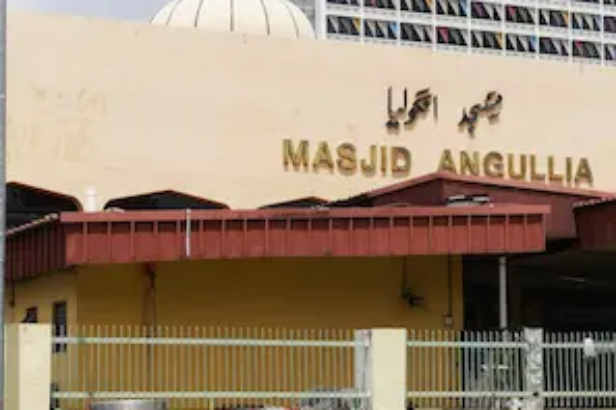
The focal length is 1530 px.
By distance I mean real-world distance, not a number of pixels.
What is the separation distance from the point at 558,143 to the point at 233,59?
6.65m

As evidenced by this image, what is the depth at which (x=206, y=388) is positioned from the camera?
16854 millimetres

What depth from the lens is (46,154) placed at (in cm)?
2517

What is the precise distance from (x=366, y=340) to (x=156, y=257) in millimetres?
2709

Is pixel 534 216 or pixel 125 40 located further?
pixel 125 40

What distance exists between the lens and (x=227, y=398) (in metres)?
16.5

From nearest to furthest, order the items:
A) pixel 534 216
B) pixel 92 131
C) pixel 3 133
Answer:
pixel 3 133
pixel 534 216
pixel 92 131

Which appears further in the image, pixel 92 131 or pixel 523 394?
pixel 92 131

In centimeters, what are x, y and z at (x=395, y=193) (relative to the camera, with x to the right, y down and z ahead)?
(123, -16, 2151)

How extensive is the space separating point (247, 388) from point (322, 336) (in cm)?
340

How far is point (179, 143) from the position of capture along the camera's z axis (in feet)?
85.9

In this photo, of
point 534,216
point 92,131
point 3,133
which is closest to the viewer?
point 3,133

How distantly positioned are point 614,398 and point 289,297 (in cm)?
495

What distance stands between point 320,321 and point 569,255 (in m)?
3.85

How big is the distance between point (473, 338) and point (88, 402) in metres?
5.48

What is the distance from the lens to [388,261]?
2151 centimetres

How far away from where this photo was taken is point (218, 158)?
26.5 m

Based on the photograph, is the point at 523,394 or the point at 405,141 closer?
the point at 523,394

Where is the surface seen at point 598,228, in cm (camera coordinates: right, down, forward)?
(374, 31, 1961)

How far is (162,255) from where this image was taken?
1767 cm

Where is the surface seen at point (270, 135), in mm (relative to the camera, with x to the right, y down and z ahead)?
(-653, -1216, 26875)

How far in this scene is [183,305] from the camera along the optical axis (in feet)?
66.1

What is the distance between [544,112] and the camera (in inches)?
1145
